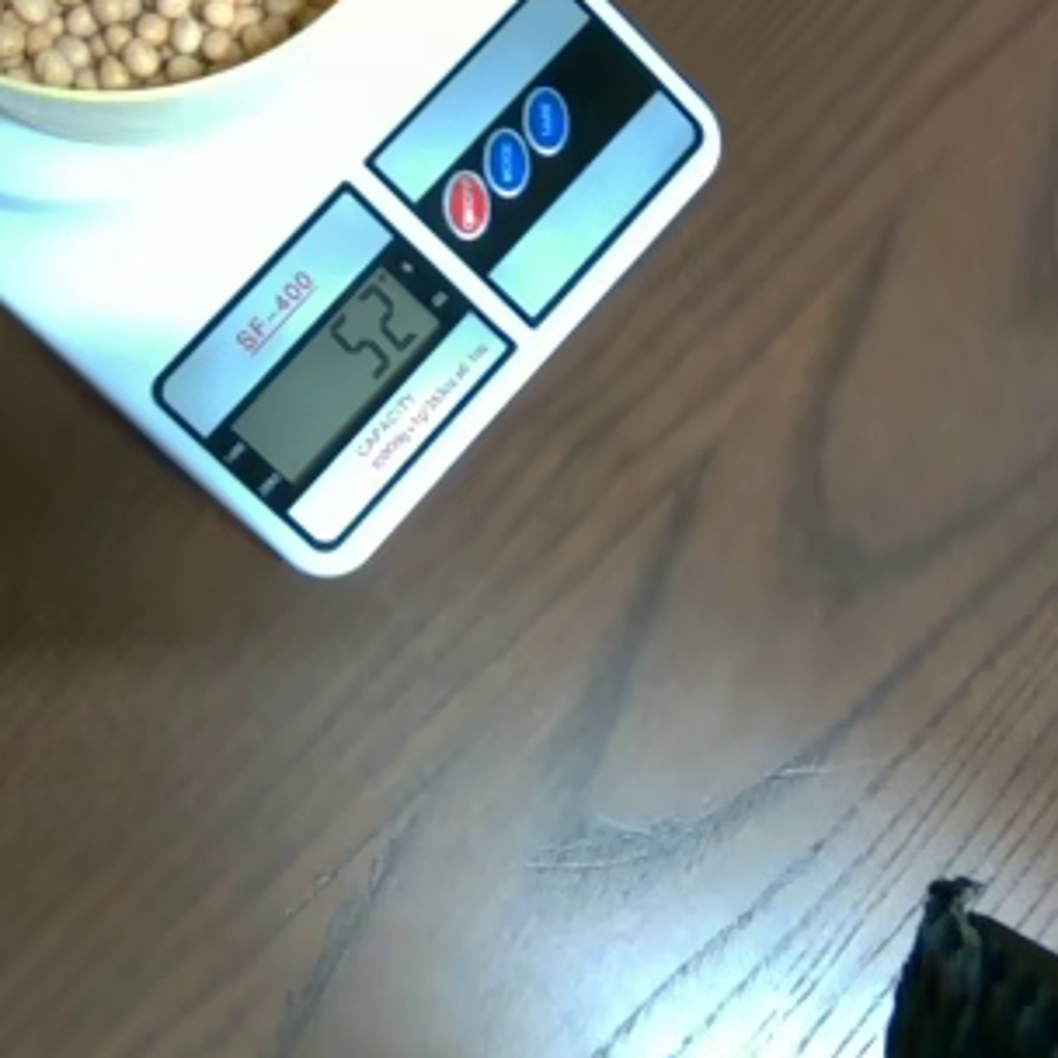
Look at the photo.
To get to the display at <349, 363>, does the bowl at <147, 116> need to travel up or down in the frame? Down
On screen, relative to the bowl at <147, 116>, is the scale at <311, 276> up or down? Down
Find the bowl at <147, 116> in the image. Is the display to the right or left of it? Right
